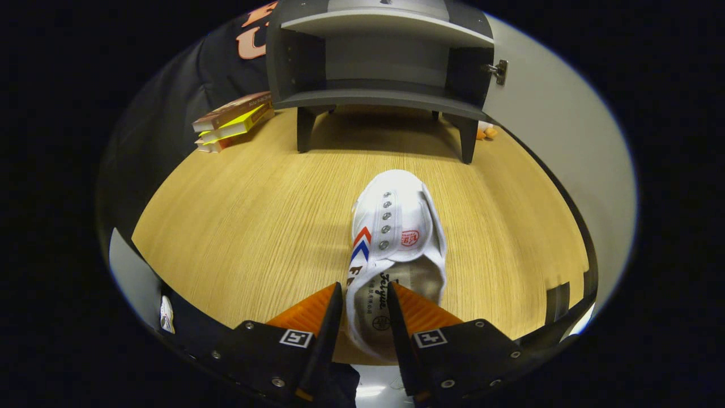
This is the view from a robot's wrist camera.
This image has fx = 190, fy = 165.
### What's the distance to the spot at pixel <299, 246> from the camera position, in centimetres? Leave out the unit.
18

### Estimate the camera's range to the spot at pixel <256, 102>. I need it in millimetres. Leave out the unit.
337

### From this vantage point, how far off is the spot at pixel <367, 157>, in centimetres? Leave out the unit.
28

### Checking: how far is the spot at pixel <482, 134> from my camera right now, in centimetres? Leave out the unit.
37

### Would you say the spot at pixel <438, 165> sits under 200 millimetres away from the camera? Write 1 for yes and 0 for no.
0

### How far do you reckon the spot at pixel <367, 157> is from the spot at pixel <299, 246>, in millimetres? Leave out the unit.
186

